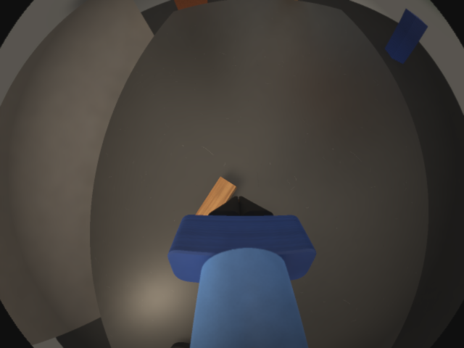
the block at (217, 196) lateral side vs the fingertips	left
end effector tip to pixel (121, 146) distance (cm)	30.7
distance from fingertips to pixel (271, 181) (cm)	8.3
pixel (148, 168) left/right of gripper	left
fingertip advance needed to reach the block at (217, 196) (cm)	4.7
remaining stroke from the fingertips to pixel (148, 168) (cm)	10.8
